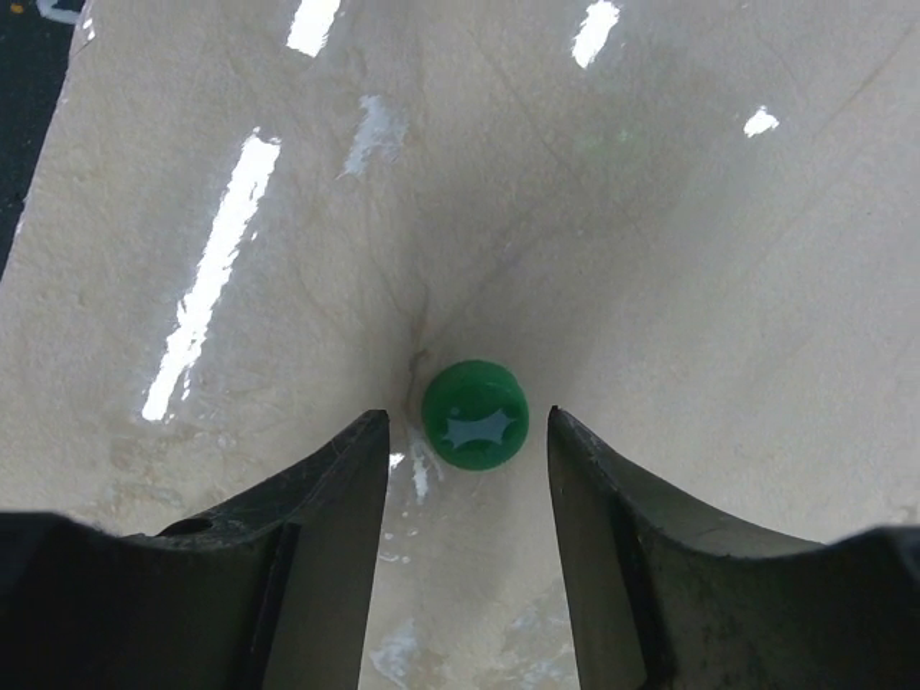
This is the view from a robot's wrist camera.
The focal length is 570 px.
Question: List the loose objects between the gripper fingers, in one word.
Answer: Cap

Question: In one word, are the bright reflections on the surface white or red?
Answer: White

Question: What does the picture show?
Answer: A small round green object lies on a shiny beige surface between two dark gripper fingers.

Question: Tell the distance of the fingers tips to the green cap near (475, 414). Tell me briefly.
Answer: About 5 millimetres from the green cap near (475, 414).

